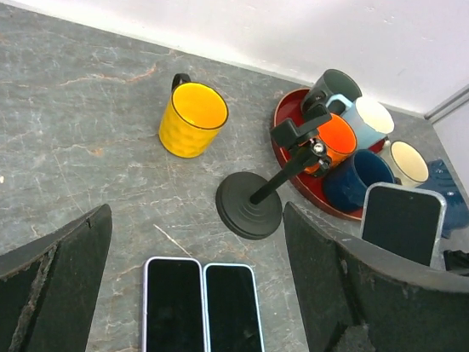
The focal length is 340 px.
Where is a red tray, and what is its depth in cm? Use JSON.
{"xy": [307, 184], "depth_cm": 59.7}
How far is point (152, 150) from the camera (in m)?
0.52
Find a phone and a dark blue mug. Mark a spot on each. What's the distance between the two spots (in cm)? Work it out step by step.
Phone: at (233, 320), depth ≈ 41.9 cm
Dark blue mug: at (346, 182), depth ≈ 54.8 cm
Offset in the image plane ≈ 26.1 cm
Depth offset = 54.8 - 41.9 = 12.9 cm
Distance = sqrt(offset in the image plane^2 + depth offset^2) = sqrt(26.1^2 + 12.9^2) = 29.1 cm
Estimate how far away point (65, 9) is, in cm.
59.6
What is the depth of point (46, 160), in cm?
44.7
